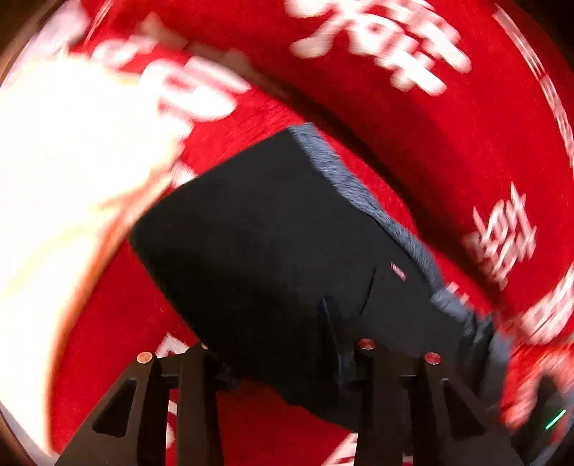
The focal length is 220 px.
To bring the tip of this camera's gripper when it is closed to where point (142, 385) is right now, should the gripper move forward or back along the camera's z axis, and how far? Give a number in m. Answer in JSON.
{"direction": "back", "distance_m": 0.080}

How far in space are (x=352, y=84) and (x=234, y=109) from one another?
0.118 m

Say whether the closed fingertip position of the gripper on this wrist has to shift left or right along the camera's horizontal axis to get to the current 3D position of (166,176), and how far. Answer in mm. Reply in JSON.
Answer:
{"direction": "left", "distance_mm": 83}

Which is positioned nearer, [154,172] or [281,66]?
[154,172]

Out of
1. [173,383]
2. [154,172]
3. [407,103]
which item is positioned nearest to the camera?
[173,383]

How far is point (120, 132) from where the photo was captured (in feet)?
0.401

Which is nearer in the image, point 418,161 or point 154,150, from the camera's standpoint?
point 154,150

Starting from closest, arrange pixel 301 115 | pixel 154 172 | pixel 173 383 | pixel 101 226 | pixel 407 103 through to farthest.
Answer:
pixel 173 383 < pixel 101 226 < pixel 154 172 < pixel 407 103 < pixel 301 115

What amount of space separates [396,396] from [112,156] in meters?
0.207

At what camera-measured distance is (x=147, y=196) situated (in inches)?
4.68

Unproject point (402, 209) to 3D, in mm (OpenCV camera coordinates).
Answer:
(139, -42, 245)

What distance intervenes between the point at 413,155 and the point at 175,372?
244 millimetres

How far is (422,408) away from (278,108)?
10.72 inches

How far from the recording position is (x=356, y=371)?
0.234ft

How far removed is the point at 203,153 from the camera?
0.162m

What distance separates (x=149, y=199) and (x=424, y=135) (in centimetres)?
23.2

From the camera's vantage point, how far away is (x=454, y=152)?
0.525ft

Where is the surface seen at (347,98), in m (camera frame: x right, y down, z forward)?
(0.054, -0.134, 0.167)

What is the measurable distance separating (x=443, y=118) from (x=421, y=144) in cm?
3.7

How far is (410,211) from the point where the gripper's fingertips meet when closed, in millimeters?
211

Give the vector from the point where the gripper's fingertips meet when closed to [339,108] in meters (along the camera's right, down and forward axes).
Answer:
(0.049, -0.166, 0.052)

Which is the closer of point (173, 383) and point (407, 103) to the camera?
point (173, 383)

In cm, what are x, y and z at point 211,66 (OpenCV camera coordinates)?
(-9.9, -22.8, 20.3)

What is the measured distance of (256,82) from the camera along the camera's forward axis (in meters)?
0.212

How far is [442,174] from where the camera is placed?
7.07 inches

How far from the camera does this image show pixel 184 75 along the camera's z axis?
0.184 metres

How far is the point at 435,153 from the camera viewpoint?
6.63 inches
